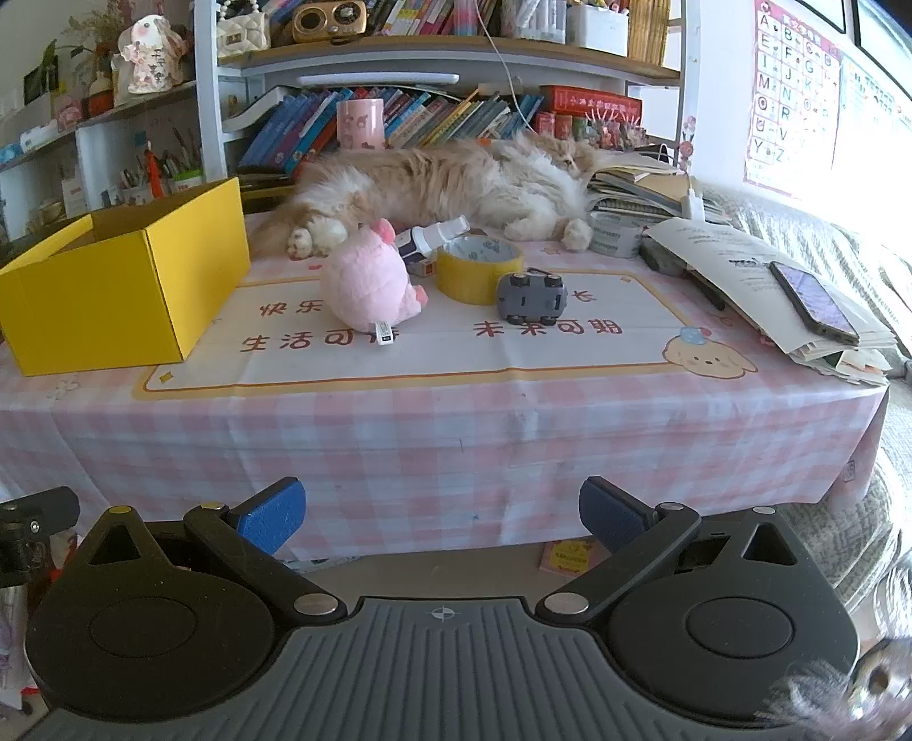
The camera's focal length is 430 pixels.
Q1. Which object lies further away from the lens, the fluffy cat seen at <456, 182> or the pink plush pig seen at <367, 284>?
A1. fluffy cat

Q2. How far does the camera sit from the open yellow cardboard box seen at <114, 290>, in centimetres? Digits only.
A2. 26.2

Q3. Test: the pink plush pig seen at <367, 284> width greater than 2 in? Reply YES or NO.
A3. YES

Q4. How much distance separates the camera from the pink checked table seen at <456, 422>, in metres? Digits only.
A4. 0.276

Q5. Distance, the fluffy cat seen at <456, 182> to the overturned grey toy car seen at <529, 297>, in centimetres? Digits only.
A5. 30.4

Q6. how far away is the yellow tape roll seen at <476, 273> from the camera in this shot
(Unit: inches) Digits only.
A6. 14.8

